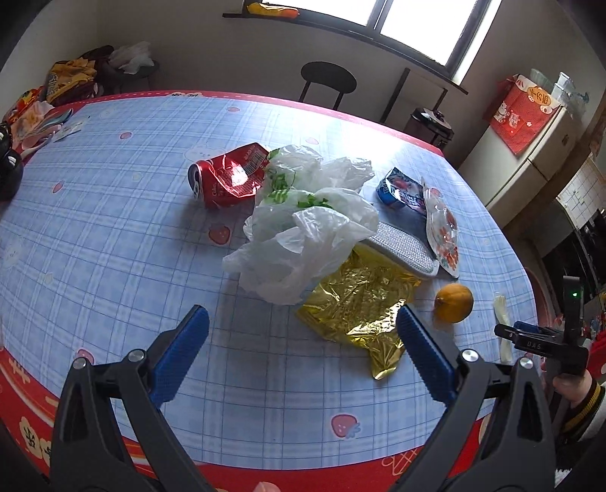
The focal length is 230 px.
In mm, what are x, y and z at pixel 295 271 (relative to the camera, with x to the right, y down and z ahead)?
(-5, 19, 153)

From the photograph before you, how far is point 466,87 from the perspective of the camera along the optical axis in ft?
3.432

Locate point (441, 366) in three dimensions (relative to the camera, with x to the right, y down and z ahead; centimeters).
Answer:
(4.9, 4.4, 6.4)

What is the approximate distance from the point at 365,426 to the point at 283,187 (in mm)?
232

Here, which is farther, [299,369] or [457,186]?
[457,186]

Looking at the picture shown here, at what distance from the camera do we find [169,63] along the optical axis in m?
0.801

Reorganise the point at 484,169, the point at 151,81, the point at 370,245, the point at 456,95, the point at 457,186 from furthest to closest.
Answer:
the point at 484,169, the point at 456,95, the point at 151,81, the point at 457,186, the point at 370,245

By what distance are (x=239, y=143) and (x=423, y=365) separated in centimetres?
37.3

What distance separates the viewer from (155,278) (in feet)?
0.648

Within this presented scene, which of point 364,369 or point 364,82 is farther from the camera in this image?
point 364,82

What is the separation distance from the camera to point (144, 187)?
0.830ft

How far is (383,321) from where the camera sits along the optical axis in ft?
0.697

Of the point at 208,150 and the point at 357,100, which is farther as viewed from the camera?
the point at 357,100

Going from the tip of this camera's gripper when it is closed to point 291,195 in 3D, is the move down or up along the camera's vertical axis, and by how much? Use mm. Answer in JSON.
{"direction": "up", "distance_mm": 69}

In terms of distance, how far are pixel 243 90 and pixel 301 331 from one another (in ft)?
4.292

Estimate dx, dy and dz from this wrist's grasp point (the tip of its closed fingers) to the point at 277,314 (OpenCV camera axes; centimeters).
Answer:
(-2.4, 3.3, 8.1)

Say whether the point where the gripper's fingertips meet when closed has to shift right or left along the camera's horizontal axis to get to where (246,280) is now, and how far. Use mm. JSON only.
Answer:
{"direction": "left", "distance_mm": 44}

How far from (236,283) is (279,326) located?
0.059m

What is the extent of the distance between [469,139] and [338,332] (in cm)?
203.1

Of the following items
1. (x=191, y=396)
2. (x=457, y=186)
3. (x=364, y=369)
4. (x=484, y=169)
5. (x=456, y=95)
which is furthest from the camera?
(x=484, y=169)

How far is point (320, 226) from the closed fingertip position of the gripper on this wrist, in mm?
48

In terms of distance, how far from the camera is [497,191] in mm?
1165

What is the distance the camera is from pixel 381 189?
332 mm

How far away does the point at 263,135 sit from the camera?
1.218ft

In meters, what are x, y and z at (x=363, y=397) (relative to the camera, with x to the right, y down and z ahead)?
(0.057, 0.147, 0.181)

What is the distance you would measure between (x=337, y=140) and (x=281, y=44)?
94.3 centimetres

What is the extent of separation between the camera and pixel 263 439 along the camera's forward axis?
0.142 m
